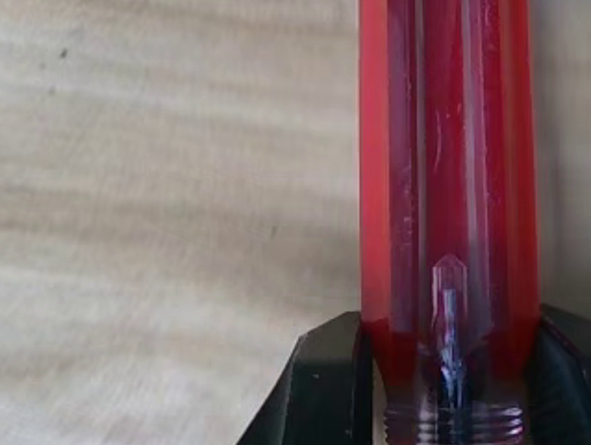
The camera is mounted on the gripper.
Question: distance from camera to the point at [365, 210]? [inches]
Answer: approximately 3.8 in

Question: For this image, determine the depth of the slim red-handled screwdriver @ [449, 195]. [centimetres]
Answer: approximately 8.9 cm

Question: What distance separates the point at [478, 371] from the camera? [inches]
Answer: approximately 3.4 in

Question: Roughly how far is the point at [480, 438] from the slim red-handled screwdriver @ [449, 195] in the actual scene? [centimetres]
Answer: approximately 3.0 cm

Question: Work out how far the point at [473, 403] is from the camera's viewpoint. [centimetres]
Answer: approximately 8.6 cm

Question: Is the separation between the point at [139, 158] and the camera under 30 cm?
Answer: yes

